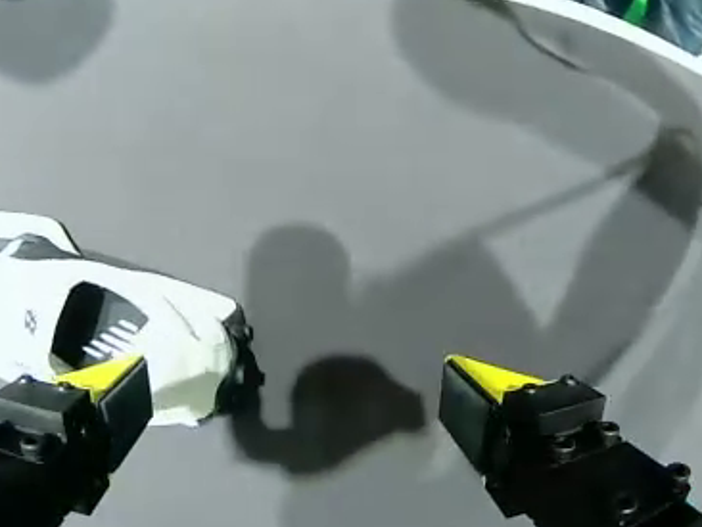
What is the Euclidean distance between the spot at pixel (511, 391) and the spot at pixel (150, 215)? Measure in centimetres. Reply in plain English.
Measured point to point, the spot at pixel (511, 391) and the spot at pixel (150, 215) are 26.5 cm apart.
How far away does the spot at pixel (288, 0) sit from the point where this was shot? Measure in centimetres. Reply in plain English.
The spot at pixel (288, 0) is at a depth of 30.9 cm.
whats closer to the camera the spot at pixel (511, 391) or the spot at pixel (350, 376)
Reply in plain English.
The spot at pixel (511, 391) and the spot at pixel (350, 376) differ in depth, and the closer of them is the spot at pixel (511, 391).
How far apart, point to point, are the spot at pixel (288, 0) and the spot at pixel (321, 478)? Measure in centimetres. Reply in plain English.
The distance of the spot at pixel (288, 0) from the spot at pixel (321, 478) is about 39.2 cm.
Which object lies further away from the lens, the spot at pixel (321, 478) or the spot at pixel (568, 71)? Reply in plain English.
Of the spot at pixel (321, 478) and the spot at pixel (568, 71), the more distant from the viewpoint is the spot at pixel (568, 71).
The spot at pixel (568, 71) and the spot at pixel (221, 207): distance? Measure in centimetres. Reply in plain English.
distance from the spot at pixel (568, 71) to the spot at pixel (221, 207) is roughly 35.4 cm
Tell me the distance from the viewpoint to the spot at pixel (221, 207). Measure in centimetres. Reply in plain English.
Seen from the camera, the spot at pixel (221, 207) lies at a depth of 27.4 cm.
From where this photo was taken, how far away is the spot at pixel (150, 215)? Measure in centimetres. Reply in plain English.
The spot at pixel (150, 215) lies at roughly 26.7 cm from the camera.
